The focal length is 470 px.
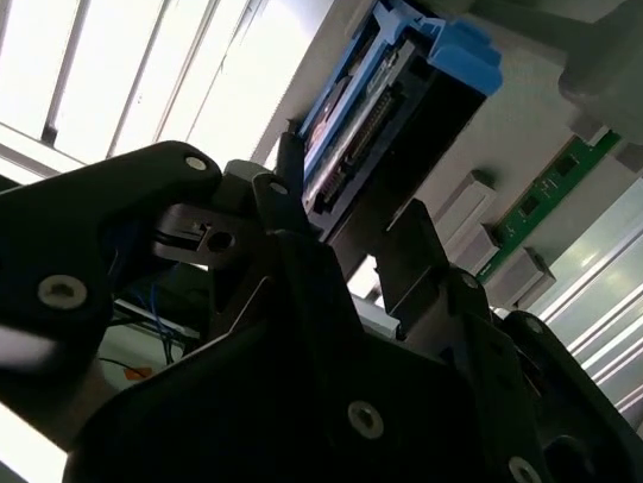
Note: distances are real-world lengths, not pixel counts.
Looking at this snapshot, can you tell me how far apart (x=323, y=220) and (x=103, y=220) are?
6.6 centimetres

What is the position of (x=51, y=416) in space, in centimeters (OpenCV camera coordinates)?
(-3.5, 2.3, 6.1)

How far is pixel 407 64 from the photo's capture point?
11.0 centimetres

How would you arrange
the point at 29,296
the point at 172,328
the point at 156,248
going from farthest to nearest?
the point at 172,328 → the point at 156,248 → the point at 29,296

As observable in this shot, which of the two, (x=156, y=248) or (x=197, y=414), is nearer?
(x=197, y=414)

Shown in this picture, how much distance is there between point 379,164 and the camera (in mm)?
124

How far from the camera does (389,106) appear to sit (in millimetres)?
116

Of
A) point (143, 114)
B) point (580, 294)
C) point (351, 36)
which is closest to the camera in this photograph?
point (351, 36)

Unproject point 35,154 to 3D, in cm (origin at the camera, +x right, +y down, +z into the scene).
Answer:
(-18.2, -5.5, 29.1)

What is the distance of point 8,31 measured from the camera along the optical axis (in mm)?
252

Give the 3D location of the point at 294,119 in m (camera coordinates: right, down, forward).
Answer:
(-0.016, -0.070, 0.269)

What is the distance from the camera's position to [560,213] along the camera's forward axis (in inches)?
11.62

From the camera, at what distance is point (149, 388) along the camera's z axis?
0.063 m

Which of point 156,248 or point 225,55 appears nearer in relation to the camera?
point 156,248

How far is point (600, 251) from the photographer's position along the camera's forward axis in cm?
31.6

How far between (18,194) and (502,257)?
260 mm

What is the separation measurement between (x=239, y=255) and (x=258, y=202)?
1.3 cm

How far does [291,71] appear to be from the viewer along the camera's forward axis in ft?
0.854

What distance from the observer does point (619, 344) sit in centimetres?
36.2

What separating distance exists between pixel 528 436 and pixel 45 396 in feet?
0.239

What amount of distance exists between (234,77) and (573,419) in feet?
0.759

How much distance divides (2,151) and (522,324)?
316 mm

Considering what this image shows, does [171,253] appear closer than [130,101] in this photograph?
Yes
